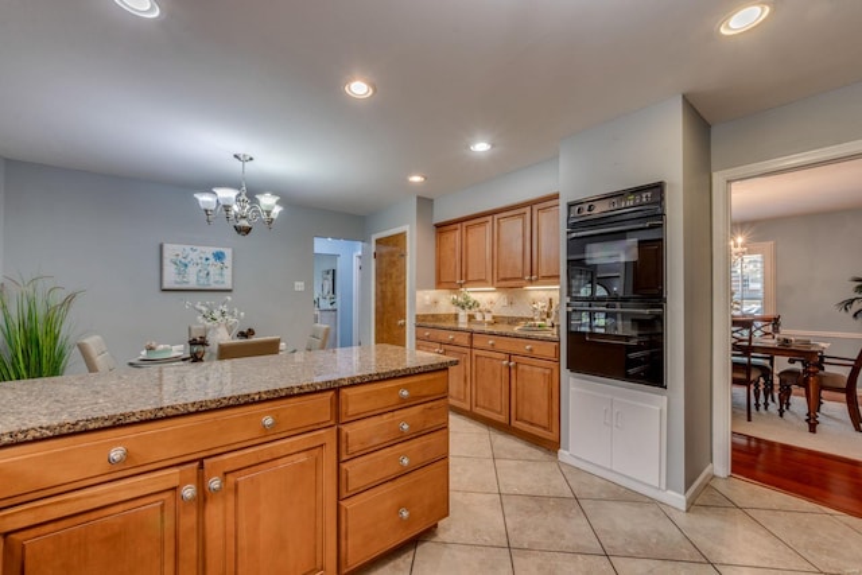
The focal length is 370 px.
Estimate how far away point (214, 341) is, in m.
2.93
